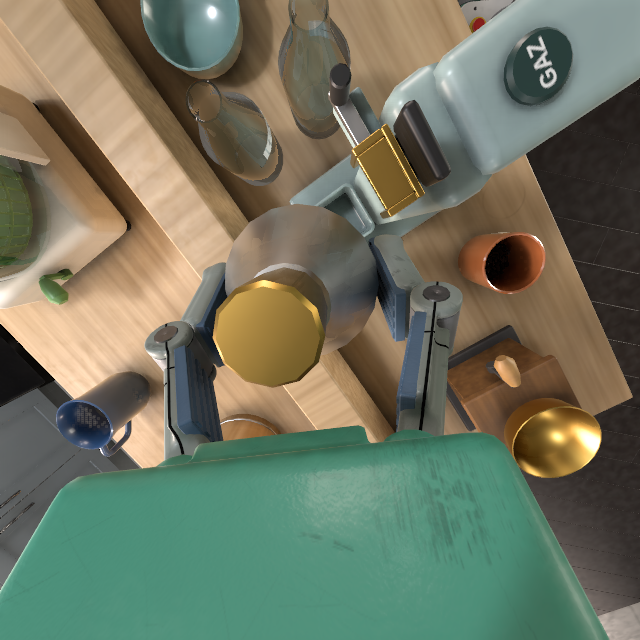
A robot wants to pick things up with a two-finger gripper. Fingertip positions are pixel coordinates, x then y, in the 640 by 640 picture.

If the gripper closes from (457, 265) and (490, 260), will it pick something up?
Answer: Yes

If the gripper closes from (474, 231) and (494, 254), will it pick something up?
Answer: Yes

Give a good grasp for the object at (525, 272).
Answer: [[481, 291], [492, 230]]

